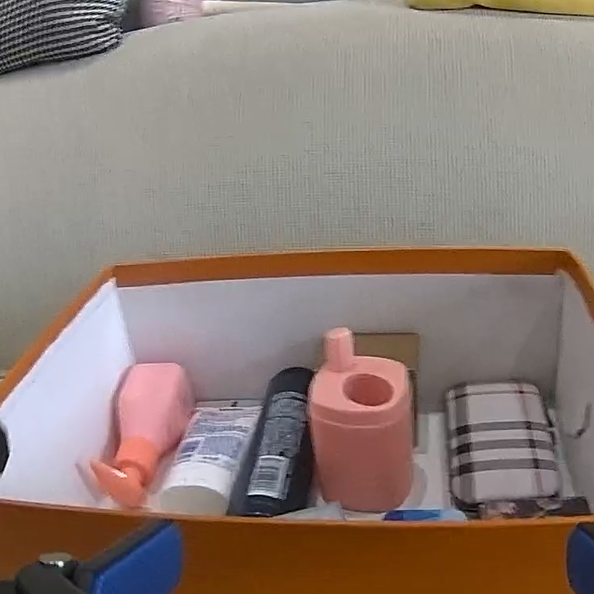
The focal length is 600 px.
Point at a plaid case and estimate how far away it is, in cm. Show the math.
Position in the image: (500, 430)
Edges: (448, 446), (553, 434)
Apparent size = √((553 − 448)² + (446 − 434)²) = 106 px
True size ≈ 6.1 cm
Distance from the camera = focal length × true size / apparent size = 600 × 6.1 / 106 = 34.5 cm
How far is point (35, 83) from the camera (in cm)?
41.2
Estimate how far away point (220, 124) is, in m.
0.41
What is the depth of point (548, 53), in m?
0.37
